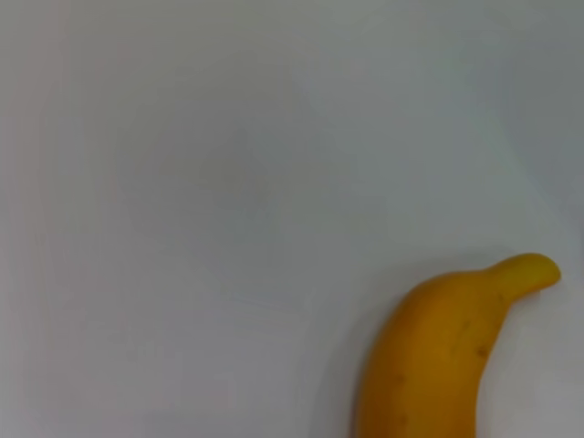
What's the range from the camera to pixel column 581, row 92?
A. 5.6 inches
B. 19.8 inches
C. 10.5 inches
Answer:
C.
